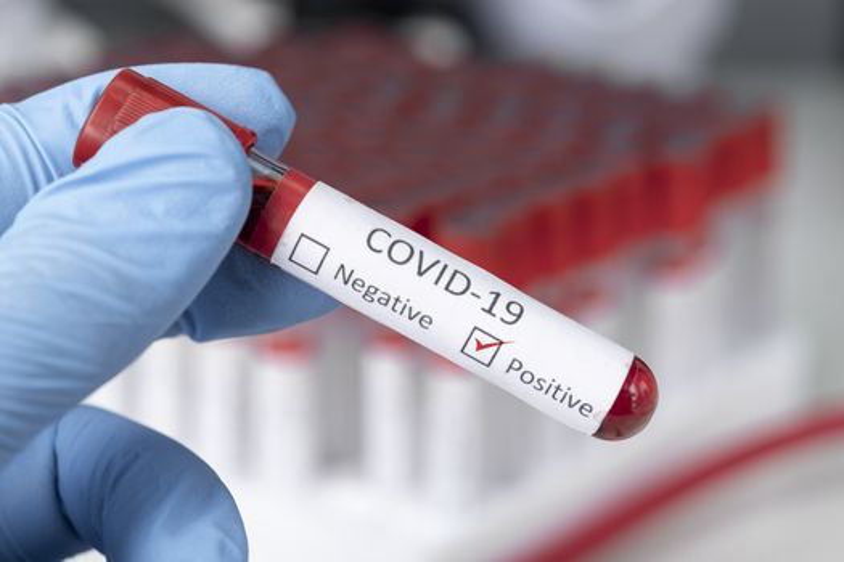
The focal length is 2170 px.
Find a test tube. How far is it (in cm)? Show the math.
Pixel: (417, 283)
Endpoints: (98, 105), (648, 418)
Size in pixels = sqrt((648 - 98)^2 + (418 - 105)^2) = 633 px
True size: about 8.7 cm
Distance from the camera = focal length * true size / size in pixels = 2170 * 8.7 / 633 = 29.8 cm
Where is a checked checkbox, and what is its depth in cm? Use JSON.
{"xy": [483, 346], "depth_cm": 29.7}
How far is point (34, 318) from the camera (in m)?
0.287
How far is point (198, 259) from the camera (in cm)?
29.2
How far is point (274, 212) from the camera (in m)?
0.300
